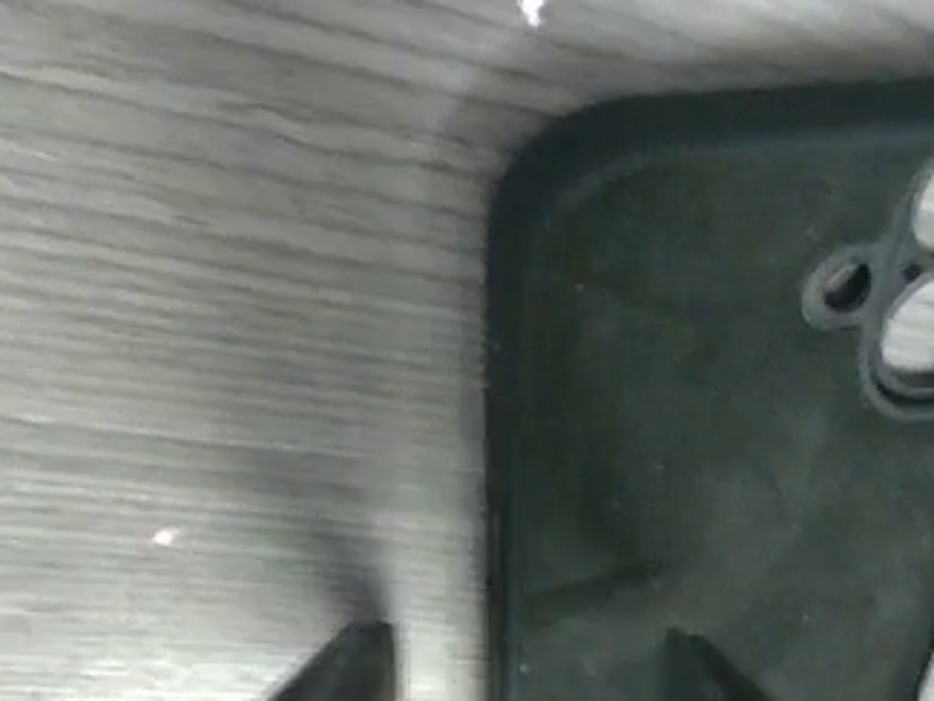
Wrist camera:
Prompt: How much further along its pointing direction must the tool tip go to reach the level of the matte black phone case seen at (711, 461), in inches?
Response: 0.6 in forward.

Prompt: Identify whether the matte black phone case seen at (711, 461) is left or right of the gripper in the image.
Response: I'm going with right.

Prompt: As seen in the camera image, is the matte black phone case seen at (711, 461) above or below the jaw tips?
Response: In the camera image, the matte black phone case seen at (711, 461) is above the jaw tips.

